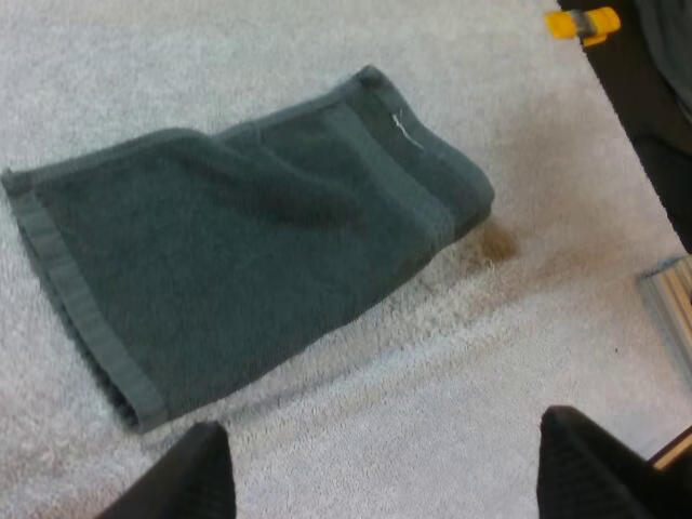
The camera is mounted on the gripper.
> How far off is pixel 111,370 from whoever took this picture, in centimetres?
34.5cm
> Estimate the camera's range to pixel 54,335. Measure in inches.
13.6in
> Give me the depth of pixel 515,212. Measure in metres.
0.543m
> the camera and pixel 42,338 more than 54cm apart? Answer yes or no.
No
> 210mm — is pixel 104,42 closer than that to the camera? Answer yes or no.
No
